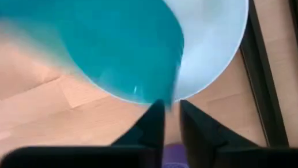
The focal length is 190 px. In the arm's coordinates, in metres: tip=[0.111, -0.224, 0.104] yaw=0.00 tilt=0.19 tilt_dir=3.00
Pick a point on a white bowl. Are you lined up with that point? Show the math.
White bowl: pixel (220, 25)
Where the gripper would land: (183, 65)
Error right in the picture ≈ 0.033 m
Error up in the picture ≈ 0.043 m
Picture right, in the arm's axes = (cos(yaw), sin(yaw)) = (cos(0.00), sin(0.00)) = (1.000, 0.000)
Picture up, in the arm's axes = (-sin(yaw), cos(yaw)) = (0.000, 1.000)
Move = error right × picture right + error up × picture up = 0.033 × (1.000, 0.000) + 0.043 × (0.000, 1.000) = (0.033, 0.043) m
New position = tip + move = (0.111, -0.224) + (0.033, 0.043) = (0.144, -0.181) m
Distance to move = √(0.033² + 0.043²) = 0.054 m
Lined up (within 0.02 m)? 0.054 ≥ 0.02, so no
